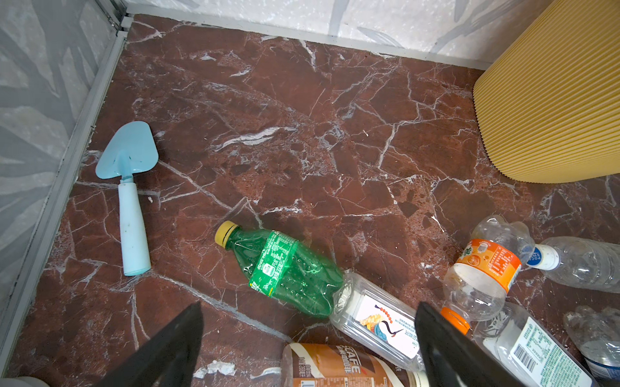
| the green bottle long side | 152 mm |
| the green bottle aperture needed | 68 mm |
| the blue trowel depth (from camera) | 265 mm |
